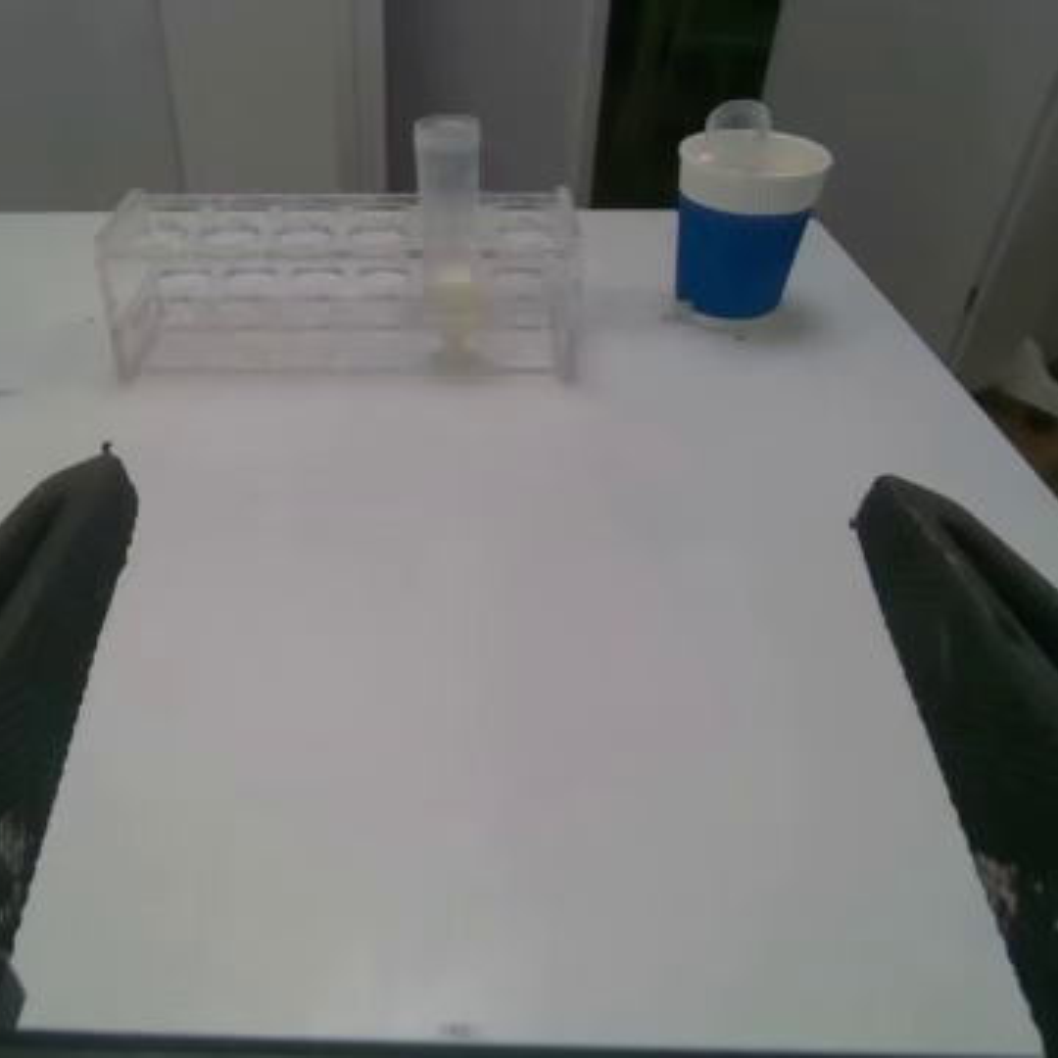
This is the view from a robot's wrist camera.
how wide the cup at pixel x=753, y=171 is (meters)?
Close to 0.066 meters.

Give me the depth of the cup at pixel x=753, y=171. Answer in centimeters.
50.1 centimeters, roughly.

